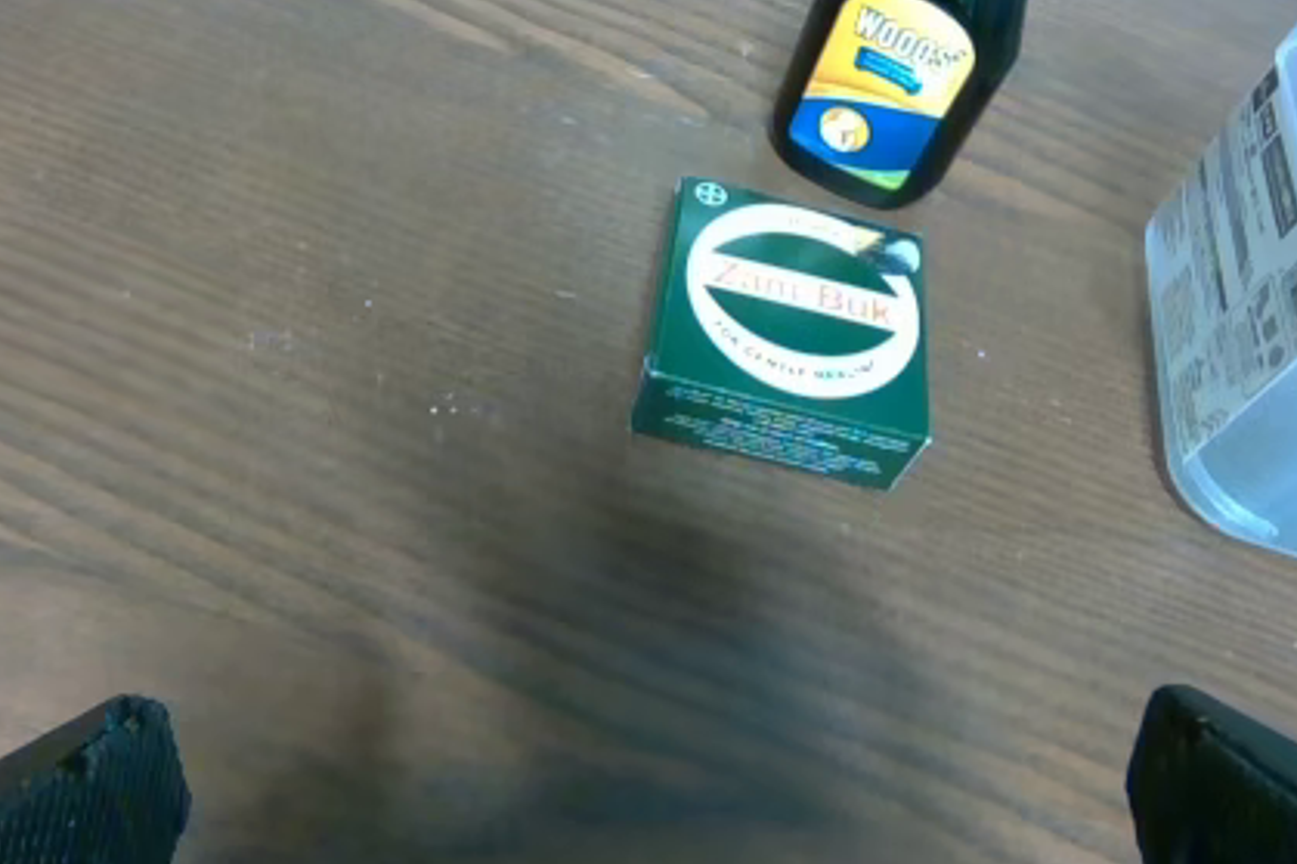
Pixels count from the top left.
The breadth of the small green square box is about 64 mm.
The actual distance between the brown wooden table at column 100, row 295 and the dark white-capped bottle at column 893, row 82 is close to 200 mm.
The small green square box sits 226 mm from the camera.
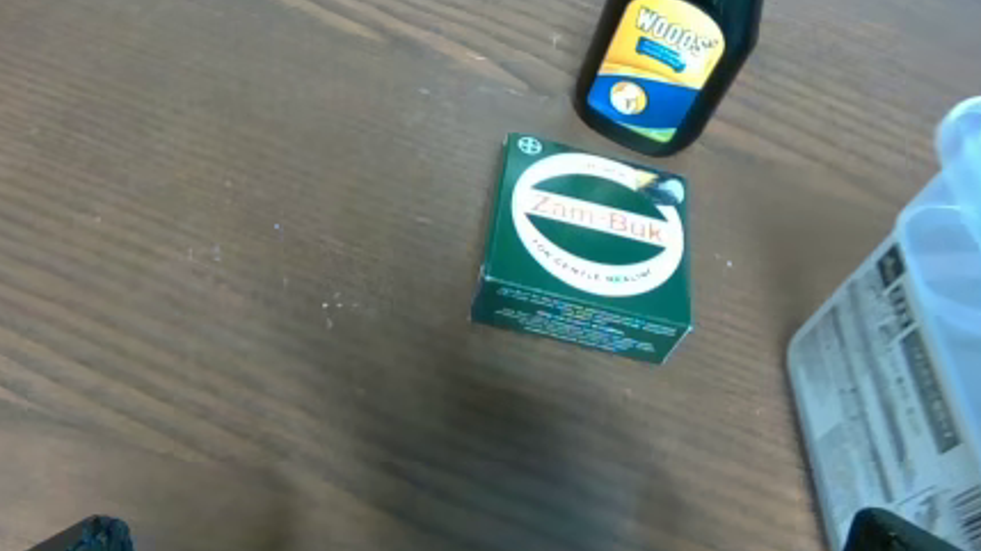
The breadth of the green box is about 64 mm.
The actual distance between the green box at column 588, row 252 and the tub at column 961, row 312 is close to 98 mm.
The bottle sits 253 mm from the camera.
